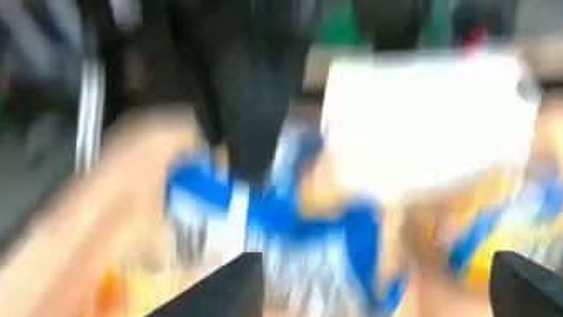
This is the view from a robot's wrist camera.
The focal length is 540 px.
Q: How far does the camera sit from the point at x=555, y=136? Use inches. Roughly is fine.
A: 22 inches
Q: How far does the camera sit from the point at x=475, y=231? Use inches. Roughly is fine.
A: 16 inches
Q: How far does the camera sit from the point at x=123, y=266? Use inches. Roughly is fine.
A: 17 inches
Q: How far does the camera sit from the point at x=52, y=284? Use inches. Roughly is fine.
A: 18 inches
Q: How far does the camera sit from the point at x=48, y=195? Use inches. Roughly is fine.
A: 24 inches
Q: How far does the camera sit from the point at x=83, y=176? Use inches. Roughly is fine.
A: 24 inches
